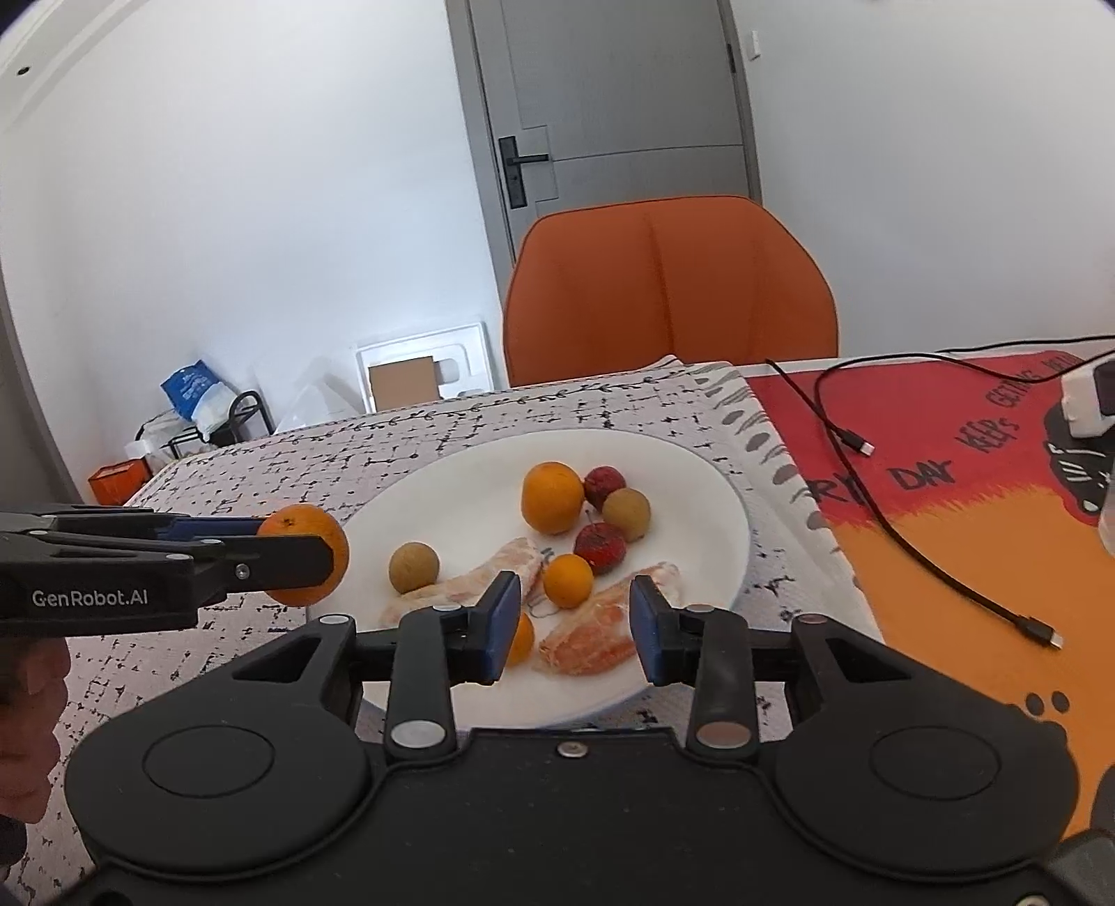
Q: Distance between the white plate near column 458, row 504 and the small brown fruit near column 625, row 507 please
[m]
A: They're about 0.101 meters apart.
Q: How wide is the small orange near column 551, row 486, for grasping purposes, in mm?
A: Somewhere near 33 millimeters.
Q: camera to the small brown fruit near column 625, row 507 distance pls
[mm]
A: I'd estimate 261 millimeters.
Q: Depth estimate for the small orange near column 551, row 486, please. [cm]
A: About 26.9 centimeters.
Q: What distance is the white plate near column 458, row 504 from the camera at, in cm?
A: 30.0 centimeters, roughly.
